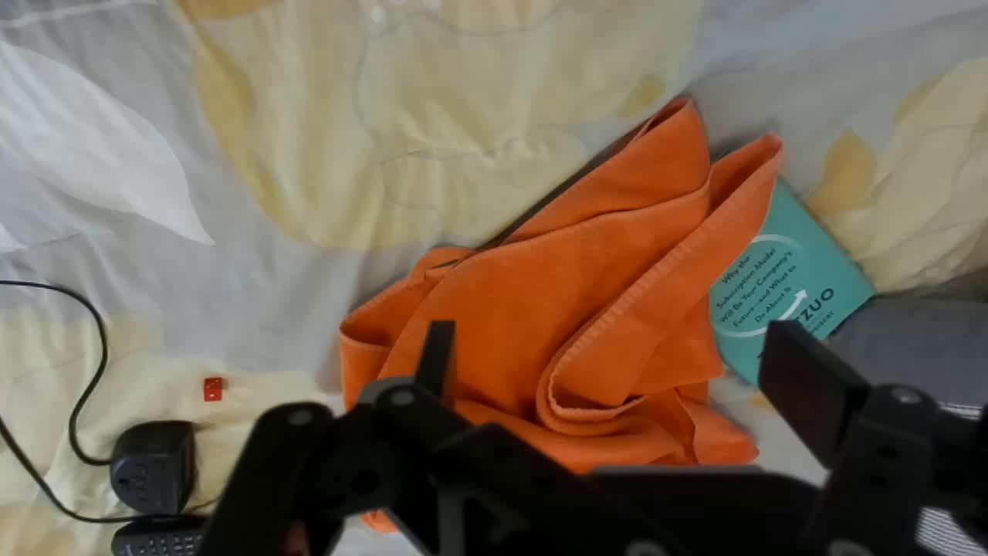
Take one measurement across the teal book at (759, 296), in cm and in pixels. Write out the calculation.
Physical size ≈ 14.5 cm
Endpoints: (715, 337), (828, 236)
Apparent size = sqrt((828 - 715)^2 + (337 - 236)^2) = 152 px
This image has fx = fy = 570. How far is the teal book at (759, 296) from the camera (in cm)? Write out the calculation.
Depth = focal length * physical size / apparent size = 570 * 14.5 / 152 = 54.4 cm
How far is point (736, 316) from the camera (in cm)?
58.0
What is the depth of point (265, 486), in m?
0.090
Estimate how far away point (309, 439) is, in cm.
10.1
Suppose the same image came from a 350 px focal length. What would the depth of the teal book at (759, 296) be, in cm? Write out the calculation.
Depth = focal length * physical size / apparent size = 350 * 14.5 / 152 = 33.4 cm
